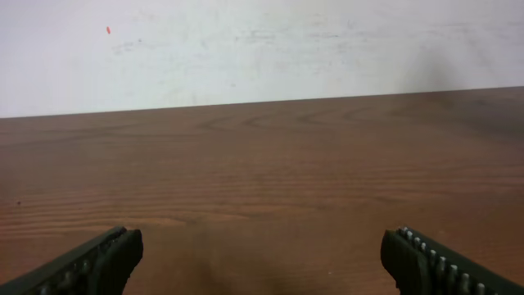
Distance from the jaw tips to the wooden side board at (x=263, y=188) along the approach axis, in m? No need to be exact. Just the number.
0.23

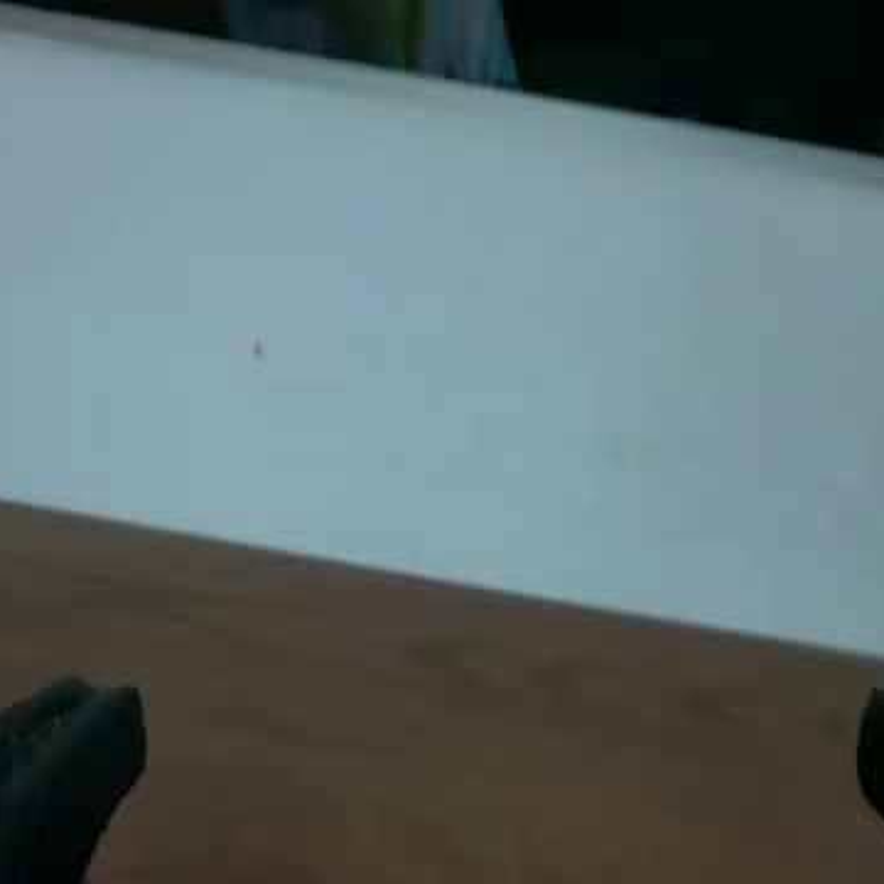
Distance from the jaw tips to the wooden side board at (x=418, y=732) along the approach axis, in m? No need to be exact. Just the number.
0.29

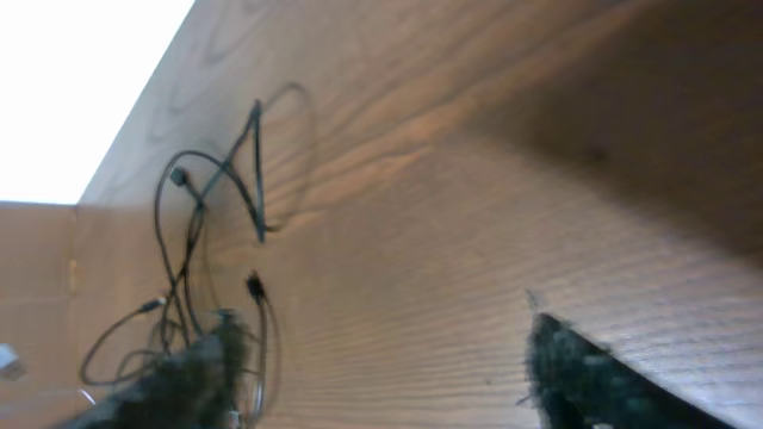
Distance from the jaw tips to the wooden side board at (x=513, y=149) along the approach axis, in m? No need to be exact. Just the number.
0.12

